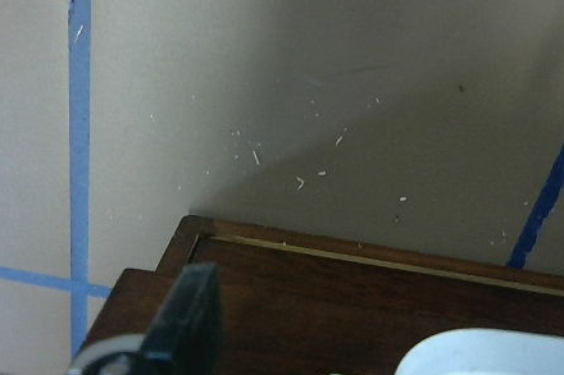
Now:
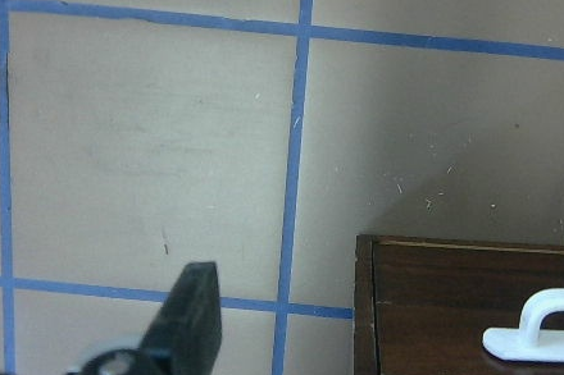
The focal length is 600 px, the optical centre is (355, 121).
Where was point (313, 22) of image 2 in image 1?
out of view
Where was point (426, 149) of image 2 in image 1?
[302, 104]
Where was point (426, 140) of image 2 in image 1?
[303, 90]
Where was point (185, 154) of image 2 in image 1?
out of view
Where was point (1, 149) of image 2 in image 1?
out of view
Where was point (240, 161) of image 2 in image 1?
out of view
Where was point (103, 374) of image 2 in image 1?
on the gripper
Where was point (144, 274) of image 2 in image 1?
out of view
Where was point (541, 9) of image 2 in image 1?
out of view
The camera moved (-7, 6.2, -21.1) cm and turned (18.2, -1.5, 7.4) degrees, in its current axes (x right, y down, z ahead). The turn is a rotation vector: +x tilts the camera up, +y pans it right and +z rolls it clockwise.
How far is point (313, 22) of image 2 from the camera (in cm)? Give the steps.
Match in image 1: out of view, so can't triangulate
Depth ~ 46.9 cm
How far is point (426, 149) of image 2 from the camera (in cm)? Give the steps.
Match in image 1: (302, 104)
Lens distortion: small
With the camera's turn undone = (302, 104) rotated by (-18.2, 1.5, -7.4) degrees = (327, 305)
Shift in y = 305 - 149 = 156 px
Pixels from centre = 305 - 121 = 184 px
Depth = (focal length * move down - pixels from centre * move ahead) / shift = (600 * 6.2 - 184 * (-21.1)) / 156 = (3720 - (-3882.4)) / 156 = 7602.4 / 156 = 48.7 cm
